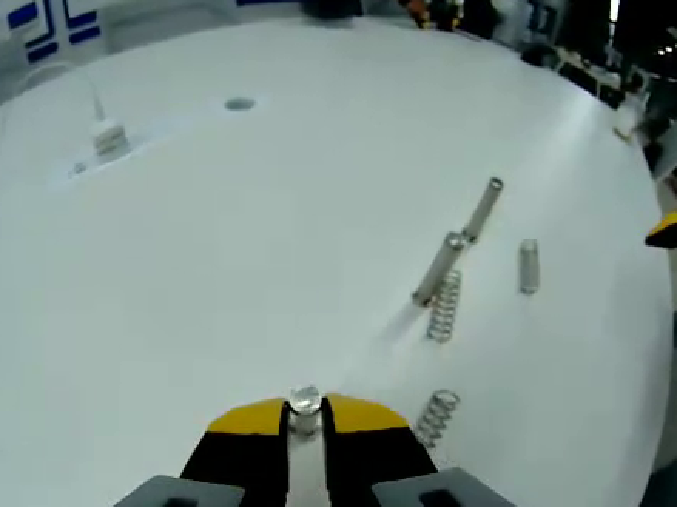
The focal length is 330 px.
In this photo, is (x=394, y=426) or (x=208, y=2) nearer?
(x=394, y=426)

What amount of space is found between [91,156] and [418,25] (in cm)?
128.4

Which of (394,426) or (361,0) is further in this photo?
(361,0)

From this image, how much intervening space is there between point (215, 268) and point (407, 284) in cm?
13.0

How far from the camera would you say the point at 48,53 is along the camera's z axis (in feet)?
3.15

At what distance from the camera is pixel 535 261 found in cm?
23.8

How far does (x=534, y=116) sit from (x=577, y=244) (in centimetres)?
39.0

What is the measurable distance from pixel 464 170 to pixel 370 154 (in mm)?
106

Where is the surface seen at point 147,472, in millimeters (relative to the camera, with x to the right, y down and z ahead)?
(-91, 113, 117)

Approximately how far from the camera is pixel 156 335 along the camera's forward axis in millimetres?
168

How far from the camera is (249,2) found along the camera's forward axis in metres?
1.66

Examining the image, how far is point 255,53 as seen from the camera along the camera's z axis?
1.793 feet

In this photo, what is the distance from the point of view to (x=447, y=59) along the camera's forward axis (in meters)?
0.72

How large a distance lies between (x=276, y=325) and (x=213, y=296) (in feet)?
0.15

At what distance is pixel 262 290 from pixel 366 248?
81 mm

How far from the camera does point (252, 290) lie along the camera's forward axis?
0.20m

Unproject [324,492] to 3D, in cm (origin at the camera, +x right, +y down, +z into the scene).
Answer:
(-0.3, 11.6, 12.9)

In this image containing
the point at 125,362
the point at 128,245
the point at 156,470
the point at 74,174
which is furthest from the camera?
the point at 74,174

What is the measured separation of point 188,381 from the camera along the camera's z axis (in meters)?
0.15

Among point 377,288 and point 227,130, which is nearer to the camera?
point 377,288

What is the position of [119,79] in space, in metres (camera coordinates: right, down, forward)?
(-0.394, -0.326, 0.442)

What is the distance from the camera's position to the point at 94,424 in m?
0.12

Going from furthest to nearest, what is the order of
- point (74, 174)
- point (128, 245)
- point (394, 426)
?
point (74, 174), point (128, 245), point (394, 426)
